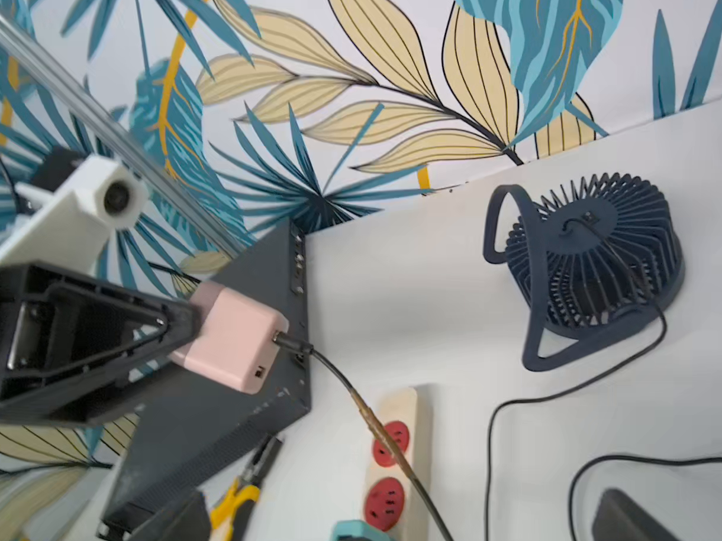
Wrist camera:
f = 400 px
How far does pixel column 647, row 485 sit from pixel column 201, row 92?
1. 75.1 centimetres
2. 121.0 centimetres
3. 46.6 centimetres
1. 75.1 centimetres
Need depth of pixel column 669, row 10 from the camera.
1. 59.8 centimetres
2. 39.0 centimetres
2. 39.0 centimetres
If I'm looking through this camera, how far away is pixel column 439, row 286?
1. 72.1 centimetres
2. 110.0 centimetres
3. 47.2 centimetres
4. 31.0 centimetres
3. 47.2 centimetres
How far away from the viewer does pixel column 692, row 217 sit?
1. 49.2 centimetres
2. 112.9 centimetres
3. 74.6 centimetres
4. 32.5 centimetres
4. 32.5 centimetres
